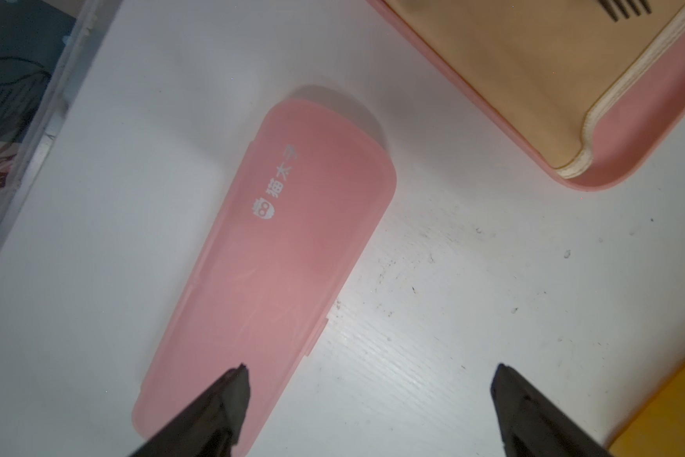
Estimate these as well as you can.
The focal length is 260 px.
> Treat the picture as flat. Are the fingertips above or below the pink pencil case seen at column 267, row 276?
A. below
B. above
A. below
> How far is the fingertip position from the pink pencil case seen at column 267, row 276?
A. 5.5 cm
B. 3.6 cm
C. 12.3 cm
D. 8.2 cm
D. 8.2 cm
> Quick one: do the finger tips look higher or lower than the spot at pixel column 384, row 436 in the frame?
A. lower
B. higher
B. higher
